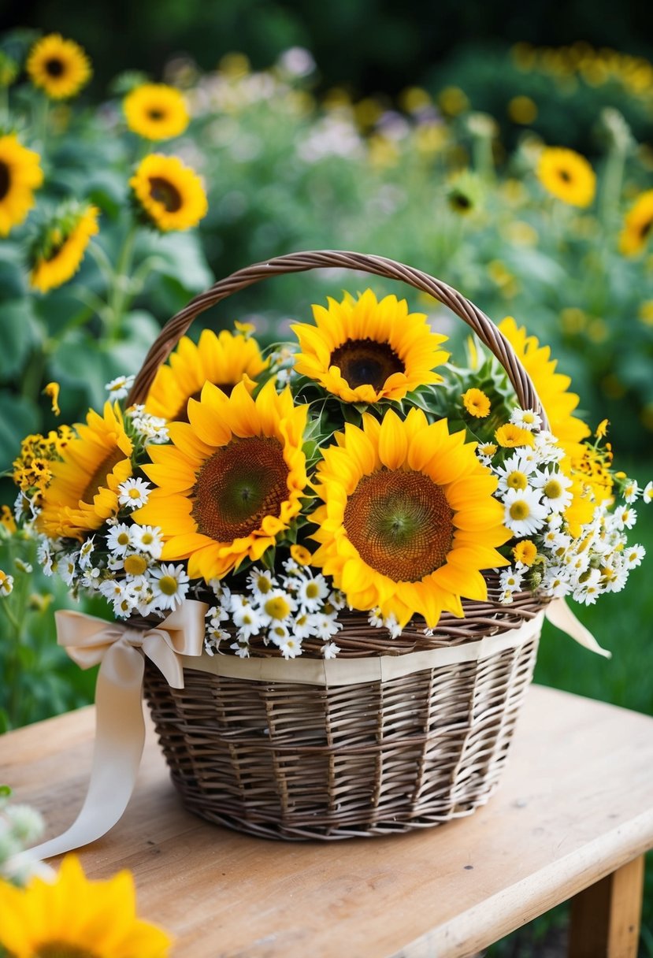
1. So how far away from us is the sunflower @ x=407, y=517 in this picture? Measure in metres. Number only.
1.196
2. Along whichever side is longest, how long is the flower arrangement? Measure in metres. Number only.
0.466
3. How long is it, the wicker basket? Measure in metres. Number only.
0.436
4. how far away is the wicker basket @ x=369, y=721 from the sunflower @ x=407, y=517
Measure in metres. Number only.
0.153
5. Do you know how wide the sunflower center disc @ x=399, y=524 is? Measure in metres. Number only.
0.085
